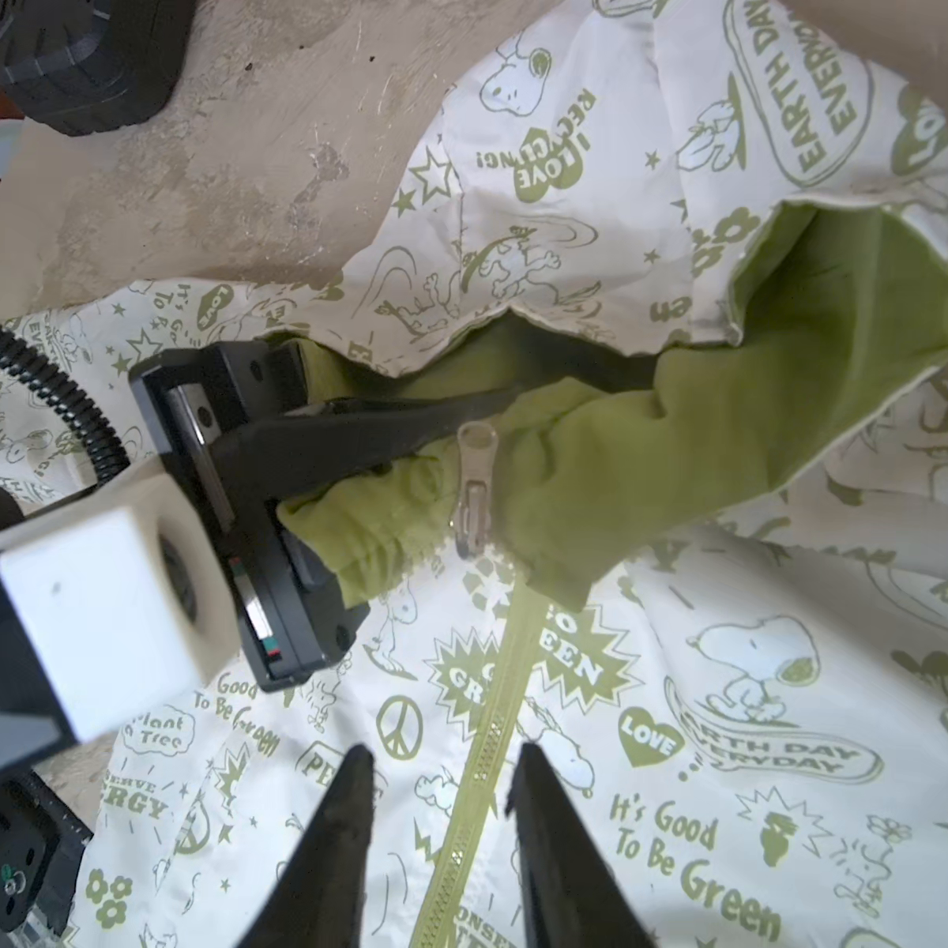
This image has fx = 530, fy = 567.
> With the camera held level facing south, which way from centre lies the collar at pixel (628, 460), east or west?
west
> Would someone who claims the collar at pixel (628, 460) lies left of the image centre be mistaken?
yes
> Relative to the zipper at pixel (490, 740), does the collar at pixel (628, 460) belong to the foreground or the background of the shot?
the foreground
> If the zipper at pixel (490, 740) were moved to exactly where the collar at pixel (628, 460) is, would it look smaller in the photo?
no
